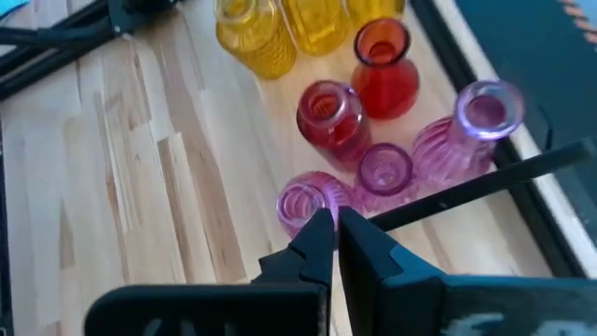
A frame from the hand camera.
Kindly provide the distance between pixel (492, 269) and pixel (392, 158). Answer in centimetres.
~20.3 centimetres
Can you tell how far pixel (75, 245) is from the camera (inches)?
~18.3 inches
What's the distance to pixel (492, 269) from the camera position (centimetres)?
~31.3 centimetres
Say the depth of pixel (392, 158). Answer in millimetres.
~210 millimetres
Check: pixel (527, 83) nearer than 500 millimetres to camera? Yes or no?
No
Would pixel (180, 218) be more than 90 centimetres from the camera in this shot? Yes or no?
No
